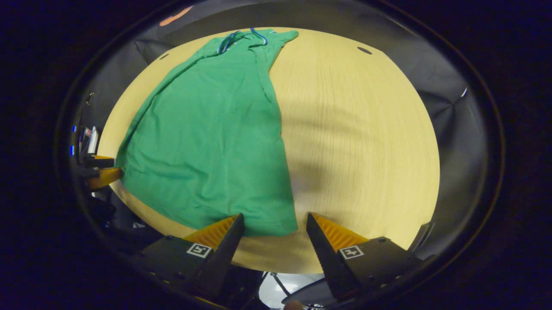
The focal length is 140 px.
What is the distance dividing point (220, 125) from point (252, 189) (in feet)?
0.306

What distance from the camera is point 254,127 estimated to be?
0.152 m

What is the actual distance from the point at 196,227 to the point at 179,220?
2.9 centimetres

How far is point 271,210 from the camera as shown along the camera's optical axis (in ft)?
0.425

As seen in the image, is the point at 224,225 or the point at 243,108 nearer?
the point at 224,225

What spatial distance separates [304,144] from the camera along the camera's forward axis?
0.493ft

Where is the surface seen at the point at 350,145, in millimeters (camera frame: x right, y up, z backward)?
(89, 18, -149)

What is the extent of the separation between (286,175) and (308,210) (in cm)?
4.9

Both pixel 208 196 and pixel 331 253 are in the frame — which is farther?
pixel 208 196

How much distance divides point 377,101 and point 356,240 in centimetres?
23.2

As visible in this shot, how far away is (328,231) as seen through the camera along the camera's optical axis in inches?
3.85

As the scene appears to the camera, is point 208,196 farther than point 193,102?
No

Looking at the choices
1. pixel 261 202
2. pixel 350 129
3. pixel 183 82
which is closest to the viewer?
pixel 261 202

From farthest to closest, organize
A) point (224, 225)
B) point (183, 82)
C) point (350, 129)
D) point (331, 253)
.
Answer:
point (183, 82) > point (350, 129) > point (224, 225) > point (331, 253)

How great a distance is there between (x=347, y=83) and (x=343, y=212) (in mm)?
222

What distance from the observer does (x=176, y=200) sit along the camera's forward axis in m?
0.130

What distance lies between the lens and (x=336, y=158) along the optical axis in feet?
0.478

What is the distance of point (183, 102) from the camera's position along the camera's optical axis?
164mm

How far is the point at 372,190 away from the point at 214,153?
19.4 cm

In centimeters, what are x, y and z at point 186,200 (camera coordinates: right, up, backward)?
(-10.8, -5.7, -13.2)

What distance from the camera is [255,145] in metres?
0.146

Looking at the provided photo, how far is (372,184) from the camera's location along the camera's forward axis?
5.39 inches

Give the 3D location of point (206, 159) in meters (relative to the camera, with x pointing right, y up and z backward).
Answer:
(-0.079, -0.001, -0.142)
